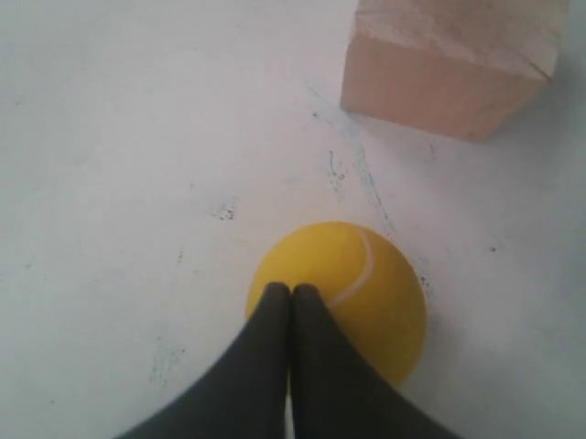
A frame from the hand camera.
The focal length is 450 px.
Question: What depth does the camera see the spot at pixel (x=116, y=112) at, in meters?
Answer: It's roughly 0.181 meters from the lens.

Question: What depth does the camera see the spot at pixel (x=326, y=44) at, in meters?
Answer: It's roughly 0.180 meters from the lens.

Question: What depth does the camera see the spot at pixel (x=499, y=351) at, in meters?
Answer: It's roughly 0.159 meters from the lens.

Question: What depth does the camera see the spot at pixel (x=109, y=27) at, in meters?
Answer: It's roughly 0.187 meters from the lens.

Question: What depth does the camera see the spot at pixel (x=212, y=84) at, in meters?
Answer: It's roughly 0.180 meters from the lens.

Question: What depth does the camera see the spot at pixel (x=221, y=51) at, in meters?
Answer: It's roughly 0.182 meters from the lens.

